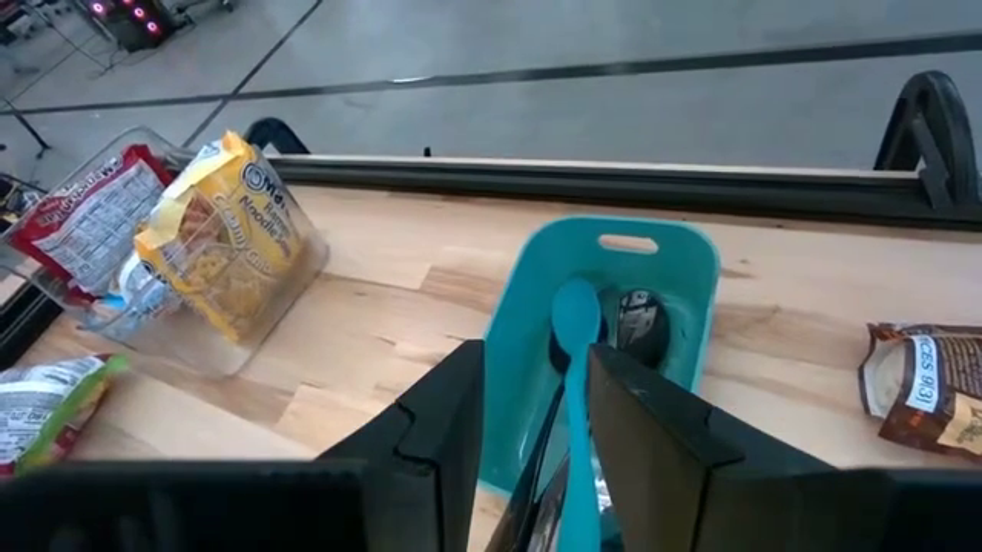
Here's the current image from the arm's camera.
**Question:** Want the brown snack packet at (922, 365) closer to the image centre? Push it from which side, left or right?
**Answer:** right

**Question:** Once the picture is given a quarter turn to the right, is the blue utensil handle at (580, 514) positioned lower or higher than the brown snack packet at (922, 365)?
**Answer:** higher

